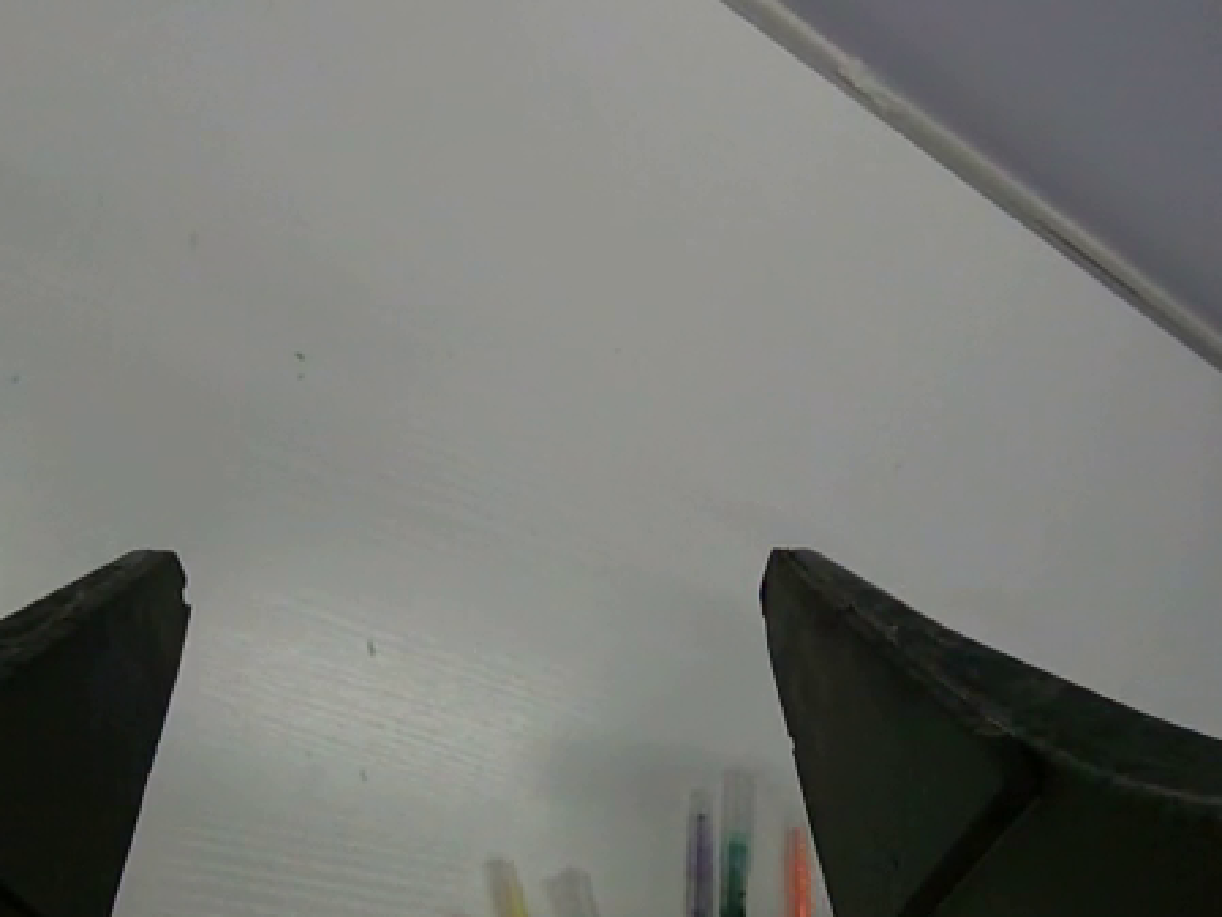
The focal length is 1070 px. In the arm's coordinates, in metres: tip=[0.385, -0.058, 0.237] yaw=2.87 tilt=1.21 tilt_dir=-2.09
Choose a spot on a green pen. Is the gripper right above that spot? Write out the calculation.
Green pen: pixel (738, 787)
Going straight down, the gripper lands at: (120, 653)
Error right in the picture: about 0.258 m
Error up in the picture: about -0.051 m
Picture right, in the arm's axes = (cos(yaw), sin(yaw)) = (cos(2.87), sin(2.87)) = (-0.963, 0.268)
Picture up, in the arm's axes = (-sin(yaw), cos(yaw)) = (-0.268, -0.963)
Move = error right * picture right + error up * picture up = 0.258 * (-0.963, 0.268) + (-0.051) * (-0.268, -0.963) = (-0.235, 0.118) m
New position = tip + move = (0.385, -0.058) + (-0.235, 0.118) = (0.150, 0.060) m
Length of the move = sqrt((-0.235)^2 + 0.118^2) = 0.263 m
Lined up (within 0.02 m)? 0.263 >= 0.02, so no
